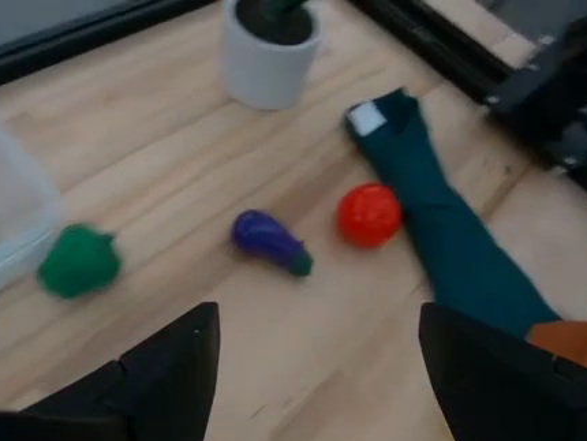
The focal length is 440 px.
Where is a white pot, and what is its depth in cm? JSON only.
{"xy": [265, 66], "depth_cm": 41.3}
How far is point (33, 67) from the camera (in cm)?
41.7
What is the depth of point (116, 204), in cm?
37.2
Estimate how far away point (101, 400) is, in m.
0.06
